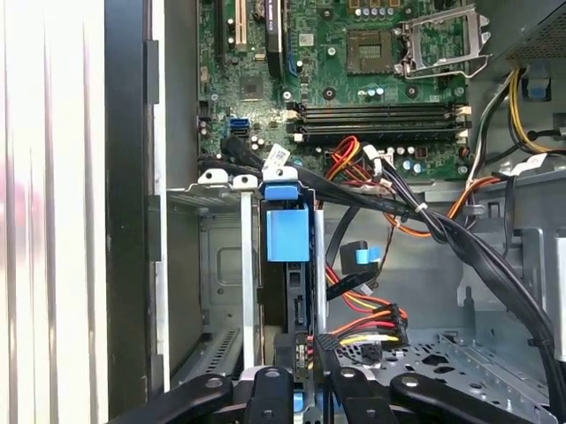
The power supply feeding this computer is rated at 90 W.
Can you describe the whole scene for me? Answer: An open computer case is seen from above, with a green motherboard at the top and black, red, yellow and orange cables running through the metal chassis. Black gripper parts come in from the bottom edge, near a dark part with a blue plastic piece on it. A pale ribbed surface runs down the left side.
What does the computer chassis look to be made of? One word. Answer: Metal
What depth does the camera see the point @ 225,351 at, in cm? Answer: Its depth is about 26.2 cm.
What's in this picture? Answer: A gripper is reaching into an open desktop computer case with a green motherboard, bundled cables and a blue plastic piece in the middle.
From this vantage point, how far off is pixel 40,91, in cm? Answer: Approximately 34.6 cm.
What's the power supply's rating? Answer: The power supply is rated at 90 W.
